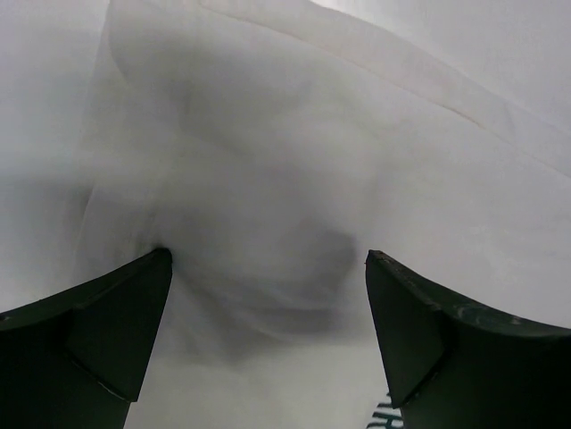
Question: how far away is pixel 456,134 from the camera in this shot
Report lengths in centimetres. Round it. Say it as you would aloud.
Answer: fifteen centimetres

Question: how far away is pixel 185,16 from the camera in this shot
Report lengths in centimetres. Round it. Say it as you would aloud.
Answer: twelve centimetres

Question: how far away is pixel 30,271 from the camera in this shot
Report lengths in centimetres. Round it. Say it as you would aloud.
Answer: fourteen centimetres

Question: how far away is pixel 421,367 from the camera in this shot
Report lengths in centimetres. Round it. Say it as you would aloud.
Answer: nine centimetres

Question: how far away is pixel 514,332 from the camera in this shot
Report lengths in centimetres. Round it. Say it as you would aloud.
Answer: six centimetres

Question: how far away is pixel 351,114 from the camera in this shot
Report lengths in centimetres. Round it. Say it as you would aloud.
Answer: fourteen centimetres

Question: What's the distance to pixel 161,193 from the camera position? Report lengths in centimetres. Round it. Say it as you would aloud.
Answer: fourteen centimetres

